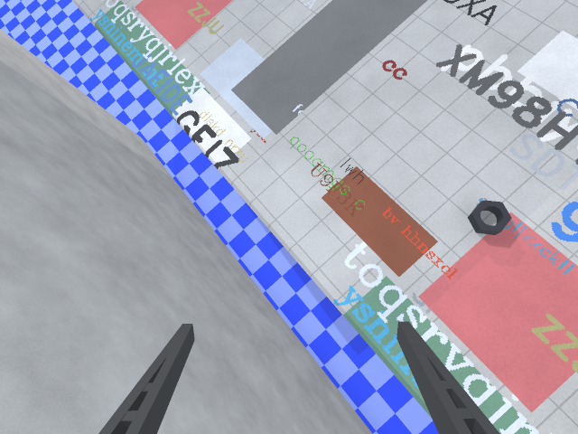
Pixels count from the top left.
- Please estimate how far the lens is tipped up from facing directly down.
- 20°
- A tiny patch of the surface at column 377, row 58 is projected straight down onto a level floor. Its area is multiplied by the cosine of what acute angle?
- 0°
